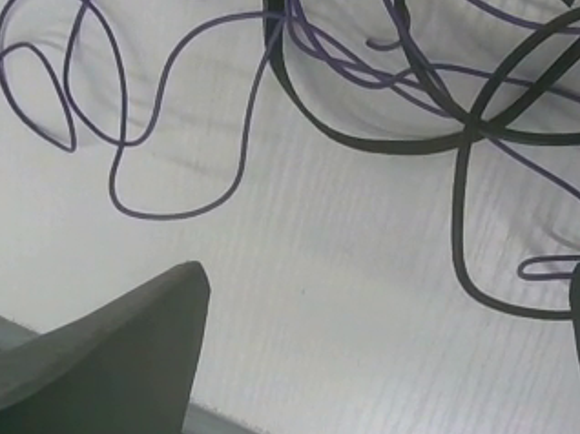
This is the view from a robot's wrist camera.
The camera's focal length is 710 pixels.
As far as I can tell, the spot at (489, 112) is 0.233 m from the camera.
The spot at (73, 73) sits 0.295 m from the camera.
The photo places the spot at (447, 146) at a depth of 0.241 m.
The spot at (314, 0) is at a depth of 0.247 m.
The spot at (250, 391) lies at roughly 0.310 m from the camera.
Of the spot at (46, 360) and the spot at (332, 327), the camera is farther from the spot at (332, 327).
